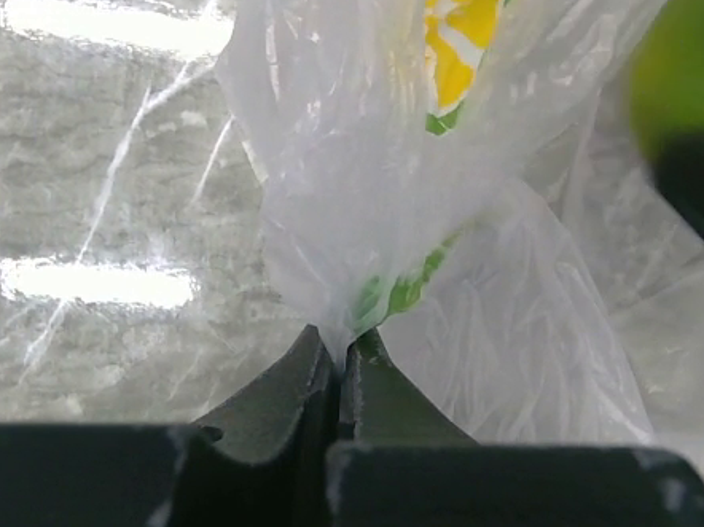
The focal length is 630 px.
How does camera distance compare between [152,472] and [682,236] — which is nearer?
[152,472]

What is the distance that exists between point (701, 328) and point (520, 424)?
9.1cm

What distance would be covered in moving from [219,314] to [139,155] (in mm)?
66

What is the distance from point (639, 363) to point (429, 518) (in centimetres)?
26.8

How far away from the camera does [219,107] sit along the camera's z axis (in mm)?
226

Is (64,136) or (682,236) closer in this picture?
(64,136)

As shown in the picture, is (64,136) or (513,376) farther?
(513,376)

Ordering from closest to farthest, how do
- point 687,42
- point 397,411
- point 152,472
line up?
point 152,472
point 397,411
point 687,42

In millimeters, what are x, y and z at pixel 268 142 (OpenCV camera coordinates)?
(-30, -44, 225)

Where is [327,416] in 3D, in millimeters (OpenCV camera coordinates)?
(-3, 21, 85)

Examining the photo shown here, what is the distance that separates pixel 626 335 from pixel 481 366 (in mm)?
64

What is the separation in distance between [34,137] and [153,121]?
0.136 ft

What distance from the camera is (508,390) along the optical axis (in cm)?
26.6

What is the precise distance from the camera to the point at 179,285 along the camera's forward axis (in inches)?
9.33

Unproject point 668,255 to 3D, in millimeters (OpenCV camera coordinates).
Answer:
(134, -3, 259)

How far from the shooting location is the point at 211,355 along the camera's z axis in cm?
24.4

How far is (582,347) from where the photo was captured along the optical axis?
26.4 cm

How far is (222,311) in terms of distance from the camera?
0.791 ft

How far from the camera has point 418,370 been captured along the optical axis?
0.261 metres

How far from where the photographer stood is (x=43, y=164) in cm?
22.3

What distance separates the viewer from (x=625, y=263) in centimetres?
25.7

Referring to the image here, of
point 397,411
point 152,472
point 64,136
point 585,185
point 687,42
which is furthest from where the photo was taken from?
point 585,185

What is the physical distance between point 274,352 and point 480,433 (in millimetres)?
95
